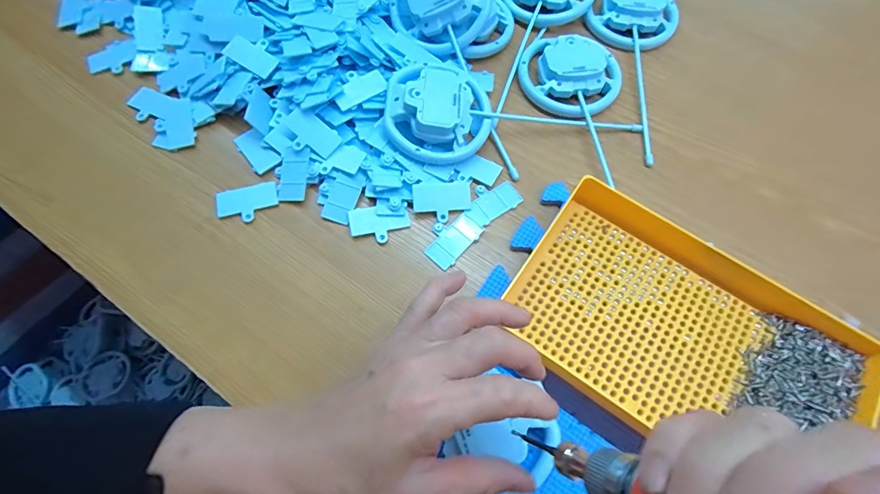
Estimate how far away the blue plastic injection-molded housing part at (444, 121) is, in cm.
37.2
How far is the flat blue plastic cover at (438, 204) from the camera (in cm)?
35.7
